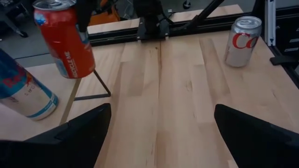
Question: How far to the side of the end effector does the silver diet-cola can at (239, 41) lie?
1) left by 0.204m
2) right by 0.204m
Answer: 2) right by 0.204m

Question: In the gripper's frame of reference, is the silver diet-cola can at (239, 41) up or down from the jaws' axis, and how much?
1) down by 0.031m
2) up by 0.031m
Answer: 2) up by 0.031m

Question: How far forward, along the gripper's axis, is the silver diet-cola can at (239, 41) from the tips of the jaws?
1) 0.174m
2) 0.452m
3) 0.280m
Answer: 3) 0.280m

